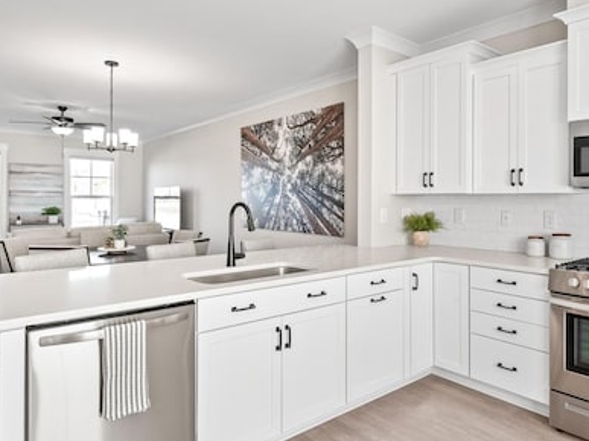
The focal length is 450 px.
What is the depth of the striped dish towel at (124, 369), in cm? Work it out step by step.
Edges: (120, 321), (125, 417)
Physical size ≈ 36.9 cm
Size in the image = sqrt((125 - 120)^2 + (417 - 321)^2) = 96 px
Distance from the camera = focal length * physical size / size in the image = 450 * 36.9 / 96 = 173.0 cm
